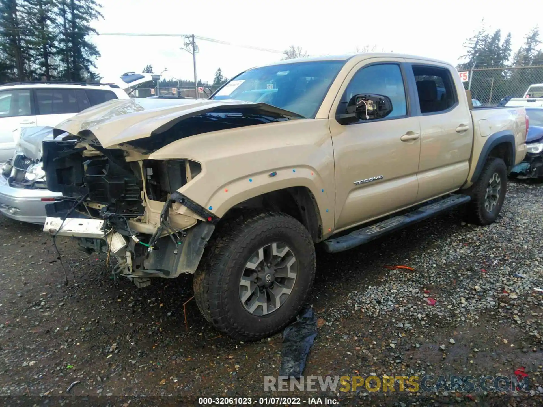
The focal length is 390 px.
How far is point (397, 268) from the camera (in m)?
3.910
